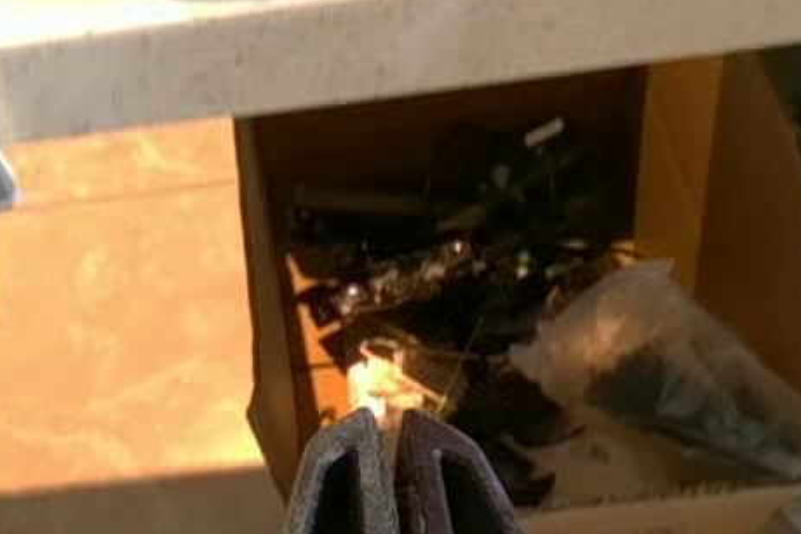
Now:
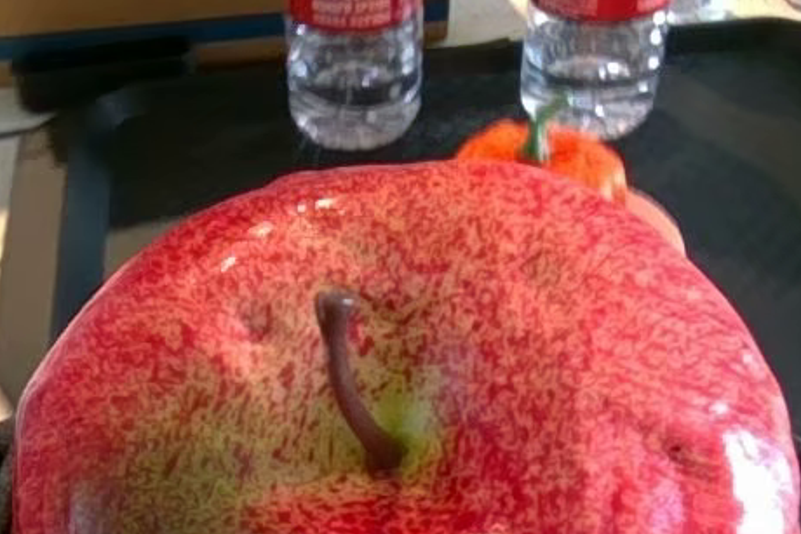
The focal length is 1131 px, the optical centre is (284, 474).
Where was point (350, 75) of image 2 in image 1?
out of view
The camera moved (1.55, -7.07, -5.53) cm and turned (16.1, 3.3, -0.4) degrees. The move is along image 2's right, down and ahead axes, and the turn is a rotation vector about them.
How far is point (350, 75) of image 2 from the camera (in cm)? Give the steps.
Same point in image 1: out of view, so can't triangulate
Depth by eye ≈ 57.2 cm
